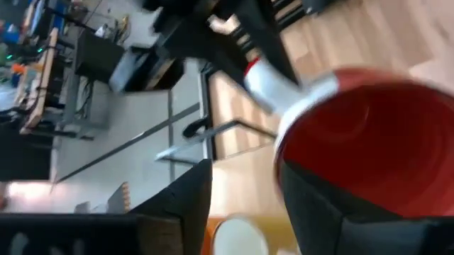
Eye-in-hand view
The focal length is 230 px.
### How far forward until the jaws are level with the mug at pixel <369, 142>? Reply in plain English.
Measured along the approach axis, the fingertips are short of the mug at pixel <369, 142> by 1.9 cm.

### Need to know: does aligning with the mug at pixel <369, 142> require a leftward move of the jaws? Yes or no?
no

